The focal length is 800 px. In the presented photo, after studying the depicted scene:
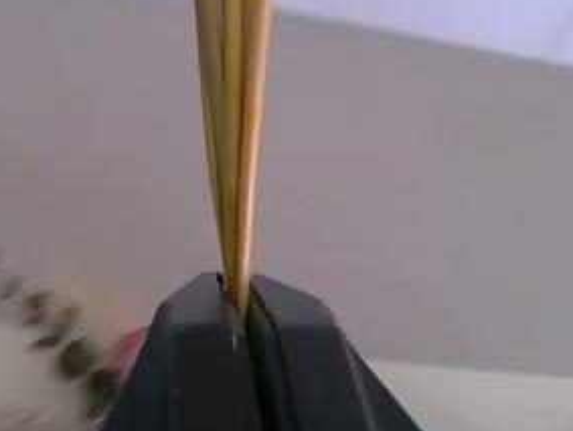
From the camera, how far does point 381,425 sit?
0.233ft

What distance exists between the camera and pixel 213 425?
0.222ft

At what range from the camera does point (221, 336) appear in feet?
0.260

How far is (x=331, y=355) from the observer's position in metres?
0.076

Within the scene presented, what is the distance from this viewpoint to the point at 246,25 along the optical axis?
3.28 inches

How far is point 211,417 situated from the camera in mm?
68

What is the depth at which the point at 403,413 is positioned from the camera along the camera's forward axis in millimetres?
73
